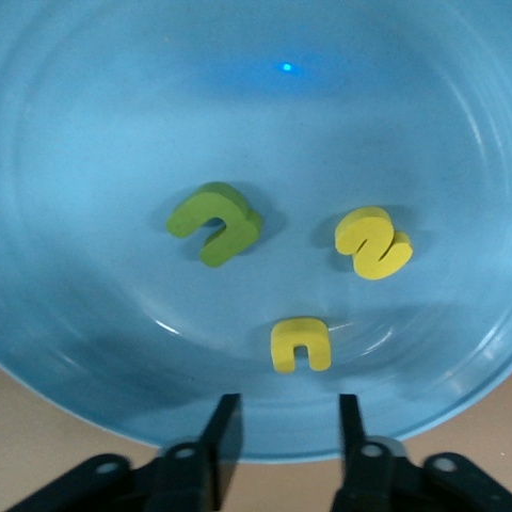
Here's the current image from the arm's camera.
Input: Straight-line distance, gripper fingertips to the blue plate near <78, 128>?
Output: Around 0.124 metres, I'd say.
